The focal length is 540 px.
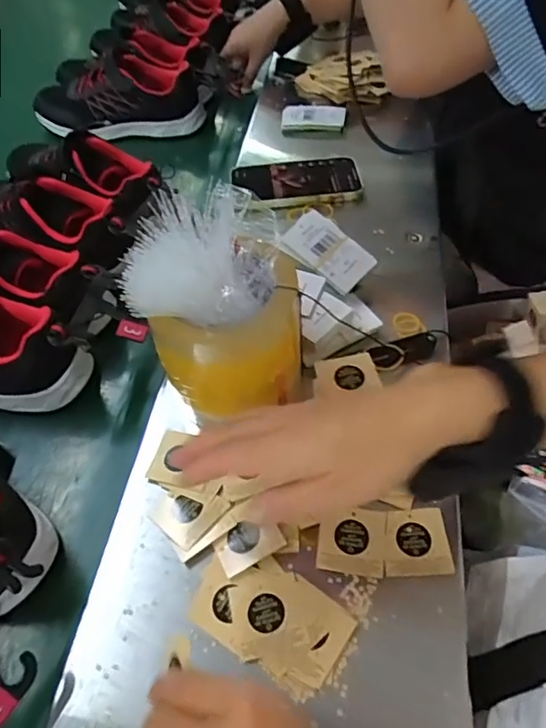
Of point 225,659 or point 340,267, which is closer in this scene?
point 225,659

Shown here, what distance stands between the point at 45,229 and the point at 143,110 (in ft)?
0.99

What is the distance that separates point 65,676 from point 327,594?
0.555 ft

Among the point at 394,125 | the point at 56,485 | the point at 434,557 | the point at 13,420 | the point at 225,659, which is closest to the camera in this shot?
the point at 225,659

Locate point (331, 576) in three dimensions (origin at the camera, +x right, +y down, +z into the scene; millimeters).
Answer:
(38, 138, 354)

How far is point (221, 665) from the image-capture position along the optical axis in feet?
1.06

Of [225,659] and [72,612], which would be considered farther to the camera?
[72,612]

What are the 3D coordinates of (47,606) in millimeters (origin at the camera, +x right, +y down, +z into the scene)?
(-160, 172, 387)

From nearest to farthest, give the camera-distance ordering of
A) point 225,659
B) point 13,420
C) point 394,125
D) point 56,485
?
point 225,659, point 56,485, point 13,420, point 394,125

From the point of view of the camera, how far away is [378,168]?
74.2 cm

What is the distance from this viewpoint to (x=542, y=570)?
0.38m

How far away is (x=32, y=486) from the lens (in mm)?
442

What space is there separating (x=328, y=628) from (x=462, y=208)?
54.2cm

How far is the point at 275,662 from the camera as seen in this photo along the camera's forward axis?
322 millimetres

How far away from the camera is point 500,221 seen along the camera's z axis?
2.310ft

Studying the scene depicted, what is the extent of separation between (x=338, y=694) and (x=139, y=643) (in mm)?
124

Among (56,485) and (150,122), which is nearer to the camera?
(56,485)

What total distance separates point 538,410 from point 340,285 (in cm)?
23.7

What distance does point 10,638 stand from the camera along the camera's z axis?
37.3 centimetres

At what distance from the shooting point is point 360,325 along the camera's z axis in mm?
480

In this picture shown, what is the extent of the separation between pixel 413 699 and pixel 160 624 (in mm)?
157

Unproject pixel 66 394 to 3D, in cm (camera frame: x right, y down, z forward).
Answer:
(-18.0, 2.7, 47.4)

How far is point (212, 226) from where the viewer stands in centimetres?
36.1
